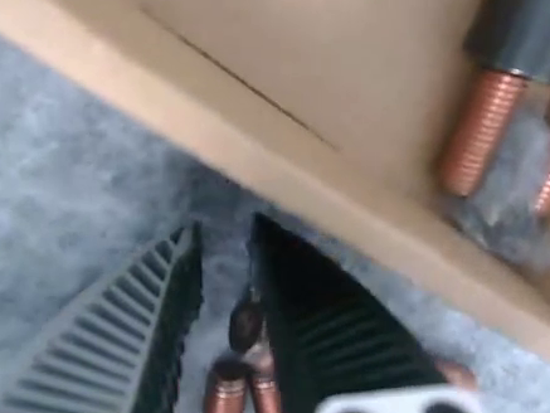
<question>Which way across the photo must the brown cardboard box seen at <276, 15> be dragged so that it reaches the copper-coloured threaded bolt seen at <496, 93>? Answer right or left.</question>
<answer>right</answer>
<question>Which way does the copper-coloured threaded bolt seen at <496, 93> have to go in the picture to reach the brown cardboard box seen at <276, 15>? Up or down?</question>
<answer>up</answer>
